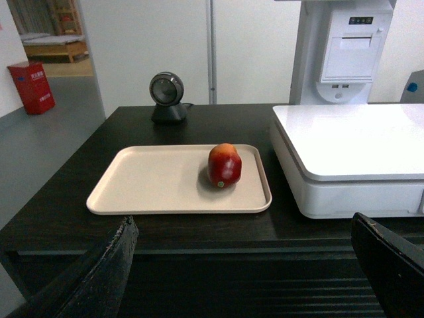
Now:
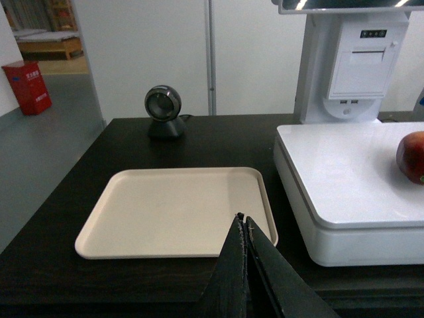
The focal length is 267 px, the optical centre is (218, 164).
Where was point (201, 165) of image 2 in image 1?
[202, 143]
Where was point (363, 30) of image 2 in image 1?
[351, 17]
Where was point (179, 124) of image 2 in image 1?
[182, 109]
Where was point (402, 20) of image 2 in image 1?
[387, 8]
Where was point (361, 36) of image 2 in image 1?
[350, 23]
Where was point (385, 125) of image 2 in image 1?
[373, 106]
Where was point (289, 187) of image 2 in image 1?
[283, 156]
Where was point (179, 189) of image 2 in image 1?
[181, 162]
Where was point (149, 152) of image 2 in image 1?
[153, 133]
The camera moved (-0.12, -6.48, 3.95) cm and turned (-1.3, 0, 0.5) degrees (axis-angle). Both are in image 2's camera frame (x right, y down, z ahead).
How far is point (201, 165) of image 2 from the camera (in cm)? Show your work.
In image 1: (202, 143)
Lens distortion: small
Corrected for the turn = (202, 143) rotated by (1.3, 0, -0.5) degrees = (202, 137)
Parallax in y = 137 - 165 = -28 px
Pixels from centre = 137 - 164 = -27 px
Depth = (focal length · move down - pixels from centre · move ahead) / parallax = (267 · (-6.48) - (-27) · 3.95) / (-28) = (-1730.16 - (-106.65)) / (-28) = -1623.51 / (-28) = 58.0 cm
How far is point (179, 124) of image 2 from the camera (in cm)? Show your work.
In image 1: (182, 109)
Lens distortion: small
Corrected for the turn = (182, 109) rotated by (1.3, 0, -0.5) degrees = (181, 103)
Parallax in y = 103 - 124 = -21 px
Pixels from centre = 103 - 164 = -61 px
Depth = (focal length · move down - pixels from centre · move ahead) / parallax = (267 · (-6.48) - (-61) · 3.95) / (-21) = (-1730.16 - (-240.95)) / (-21) = -1489.21 / (-21) = 70.9 cm
